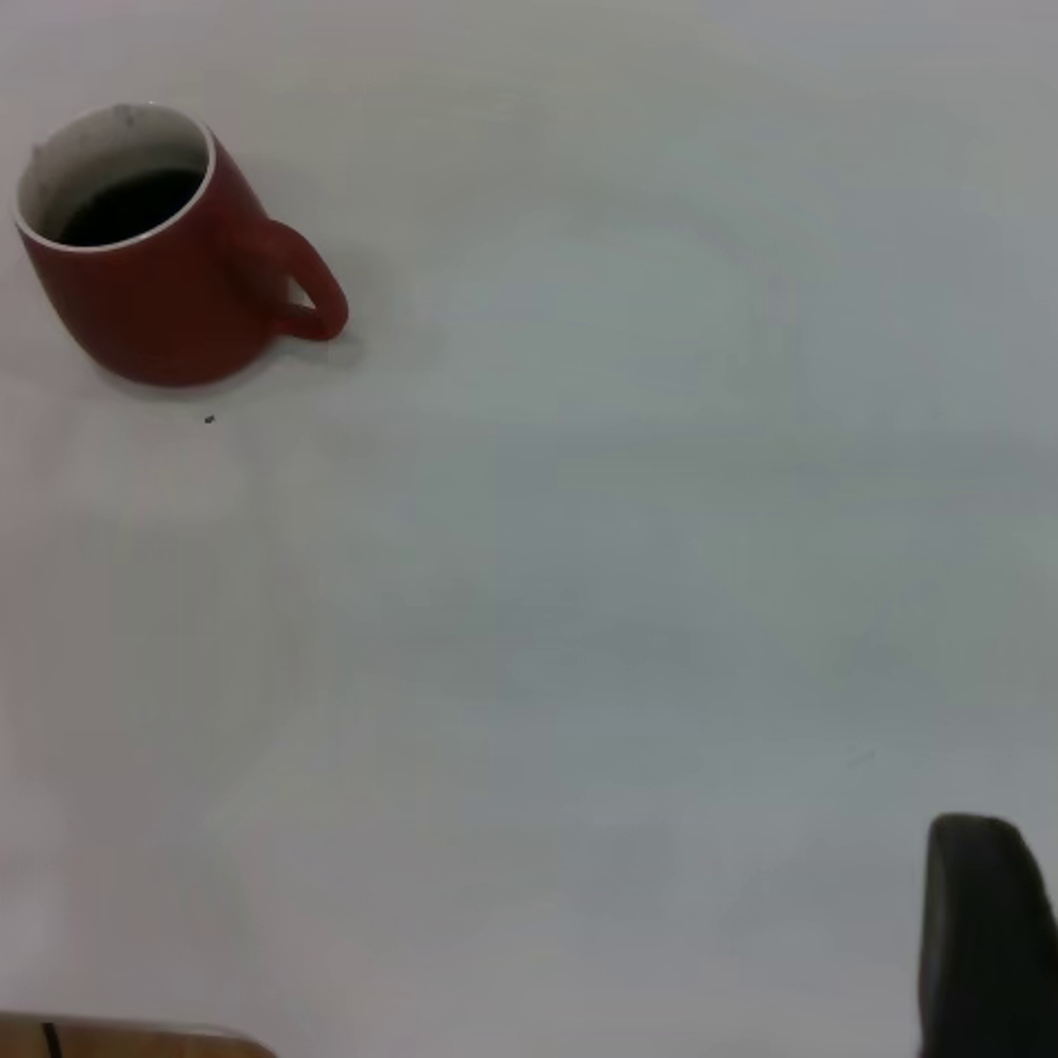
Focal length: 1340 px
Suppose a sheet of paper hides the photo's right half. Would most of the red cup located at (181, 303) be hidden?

no

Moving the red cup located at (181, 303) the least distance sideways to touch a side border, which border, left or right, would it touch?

left

